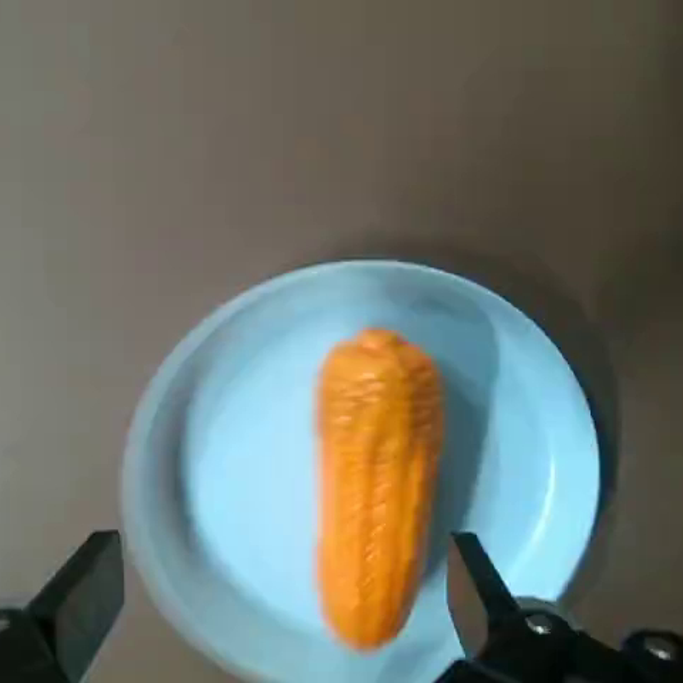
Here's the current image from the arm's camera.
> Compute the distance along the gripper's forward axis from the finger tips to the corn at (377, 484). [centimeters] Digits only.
2.4
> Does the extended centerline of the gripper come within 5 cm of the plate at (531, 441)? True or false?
false
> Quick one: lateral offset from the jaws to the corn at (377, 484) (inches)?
right: 1.1
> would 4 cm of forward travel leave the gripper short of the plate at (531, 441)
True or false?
true
